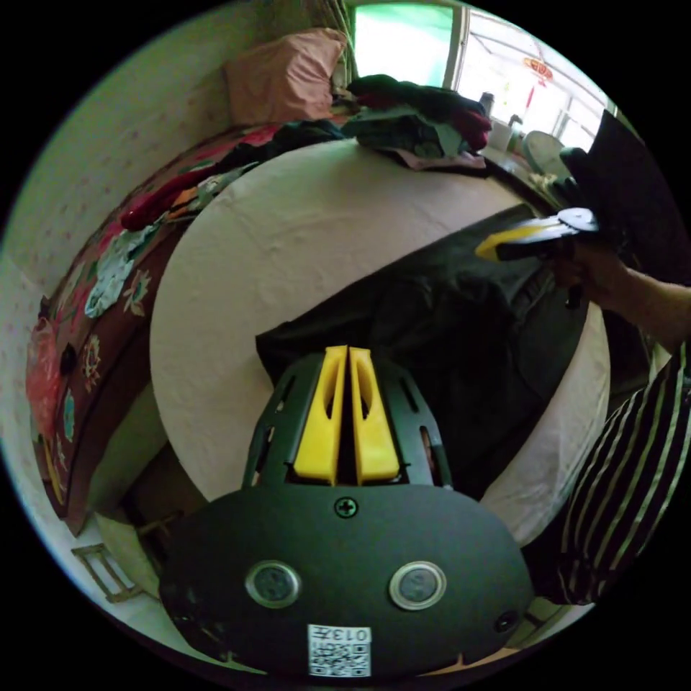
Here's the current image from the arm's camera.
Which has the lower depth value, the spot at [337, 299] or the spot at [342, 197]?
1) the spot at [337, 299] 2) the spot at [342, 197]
1

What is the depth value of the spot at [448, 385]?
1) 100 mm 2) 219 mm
2

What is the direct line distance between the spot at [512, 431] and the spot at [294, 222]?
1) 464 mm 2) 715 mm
1

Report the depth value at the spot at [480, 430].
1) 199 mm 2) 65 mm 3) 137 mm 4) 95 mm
1

